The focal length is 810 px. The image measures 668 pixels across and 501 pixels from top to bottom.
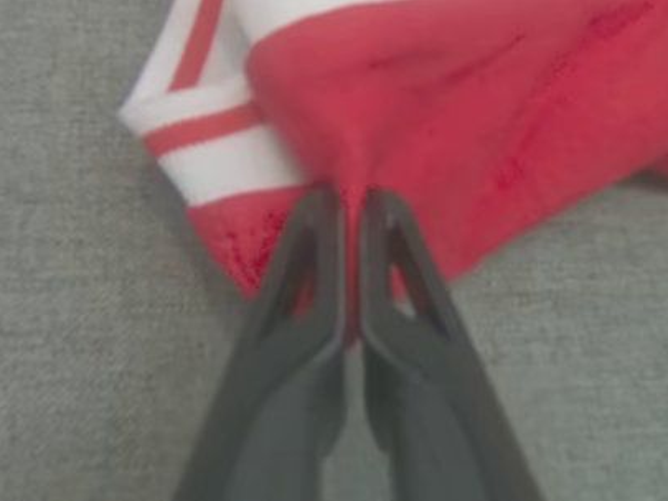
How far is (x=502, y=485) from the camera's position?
2.59 inches

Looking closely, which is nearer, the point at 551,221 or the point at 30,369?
the point at 30,369

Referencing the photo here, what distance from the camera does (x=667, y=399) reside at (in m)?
0.133

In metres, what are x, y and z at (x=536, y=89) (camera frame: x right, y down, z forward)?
(0.033, -0.026, 0.130)

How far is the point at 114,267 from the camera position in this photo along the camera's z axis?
122 millimetres

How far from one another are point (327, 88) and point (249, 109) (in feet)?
0.045

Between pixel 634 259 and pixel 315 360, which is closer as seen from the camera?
pixel 315 360

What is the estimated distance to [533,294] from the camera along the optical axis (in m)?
0.134

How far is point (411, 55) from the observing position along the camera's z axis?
11.4 centimetres

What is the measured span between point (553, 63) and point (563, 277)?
1.41 inches

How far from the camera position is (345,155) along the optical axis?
109 mm

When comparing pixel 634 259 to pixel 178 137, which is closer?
pixel 178 137

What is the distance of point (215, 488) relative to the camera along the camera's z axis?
0.066 metres

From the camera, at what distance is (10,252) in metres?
0.120

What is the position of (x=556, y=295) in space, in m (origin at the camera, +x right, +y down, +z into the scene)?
(0.037, 0.007, 0.134)

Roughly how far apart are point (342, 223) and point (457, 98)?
3.7cm

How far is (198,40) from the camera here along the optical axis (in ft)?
0.415

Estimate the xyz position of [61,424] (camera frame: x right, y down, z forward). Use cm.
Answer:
(-3.6, 2.3, 11.4)

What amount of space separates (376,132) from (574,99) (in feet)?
0.134

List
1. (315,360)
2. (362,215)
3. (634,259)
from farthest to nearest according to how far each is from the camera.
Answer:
(634,259) > (362,215) > (315,360)

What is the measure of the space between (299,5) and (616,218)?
0.227ft

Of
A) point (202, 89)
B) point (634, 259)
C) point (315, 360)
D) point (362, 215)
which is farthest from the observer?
point (634, 259)
